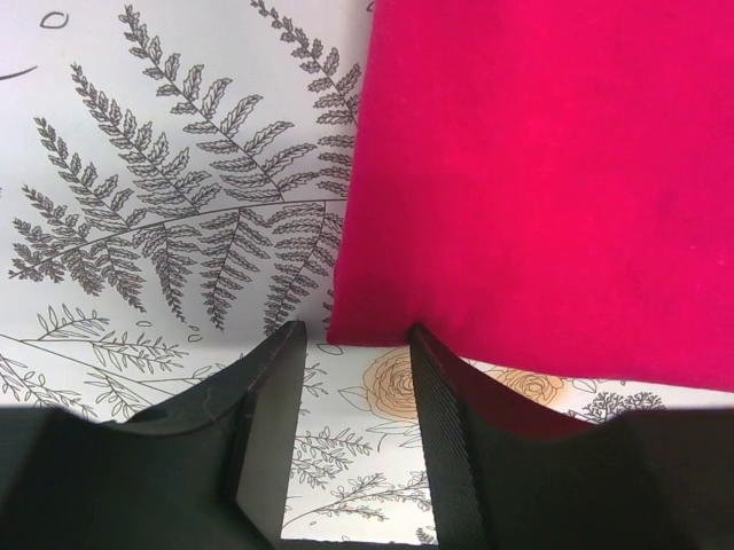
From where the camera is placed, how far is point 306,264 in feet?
0.45

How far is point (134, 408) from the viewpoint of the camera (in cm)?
17.1

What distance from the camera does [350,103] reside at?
0.11m

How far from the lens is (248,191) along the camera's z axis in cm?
12.4

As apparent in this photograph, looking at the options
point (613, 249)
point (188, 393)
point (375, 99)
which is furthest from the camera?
point (613, 249)

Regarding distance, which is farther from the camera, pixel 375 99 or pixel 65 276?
pixel 65 276

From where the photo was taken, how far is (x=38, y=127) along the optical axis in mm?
114

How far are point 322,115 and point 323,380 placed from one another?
0.307 ft

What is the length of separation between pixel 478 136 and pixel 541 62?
0.02m

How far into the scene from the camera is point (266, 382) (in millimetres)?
93

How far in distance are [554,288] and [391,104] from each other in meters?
0.07

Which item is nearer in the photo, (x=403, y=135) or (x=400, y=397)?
(x=403, y=135)

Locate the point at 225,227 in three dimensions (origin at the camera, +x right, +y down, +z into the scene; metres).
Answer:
(-0.038, -0.015, 0.130)

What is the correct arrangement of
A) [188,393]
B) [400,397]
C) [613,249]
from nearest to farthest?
[188,393]
[613,249]
[400,397]

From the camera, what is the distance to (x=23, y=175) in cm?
12.1

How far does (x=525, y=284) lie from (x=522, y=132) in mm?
45

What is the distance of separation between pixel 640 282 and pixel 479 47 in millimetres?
85

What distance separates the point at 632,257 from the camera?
0.426ft

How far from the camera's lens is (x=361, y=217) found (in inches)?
4.88

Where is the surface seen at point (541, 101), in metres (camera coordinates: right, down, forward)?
(0.044, -0.043, 0.108)

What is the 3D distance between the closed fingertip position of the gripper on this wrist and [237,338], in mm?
40

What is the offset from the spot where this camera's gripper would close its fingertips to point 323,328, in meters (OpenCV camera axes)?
(-0.010, -0.002, 0.002)

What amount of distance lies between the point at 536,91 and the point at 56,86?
116 millimetres

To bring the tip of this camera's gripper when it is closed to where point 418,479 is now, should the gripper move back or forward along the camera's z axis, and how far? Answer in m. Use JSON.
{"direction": "forward", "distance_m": 0.049}

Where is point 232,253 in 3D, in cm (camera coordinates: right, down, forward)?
(-3.8, -0.8, 13.5)

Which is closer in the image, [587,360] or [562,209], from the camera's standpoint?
[562,209]

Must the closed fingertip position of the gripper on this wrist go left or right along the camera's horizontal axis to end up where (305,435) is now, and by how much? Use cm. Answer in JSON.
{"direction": "left", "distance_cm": 2.0}
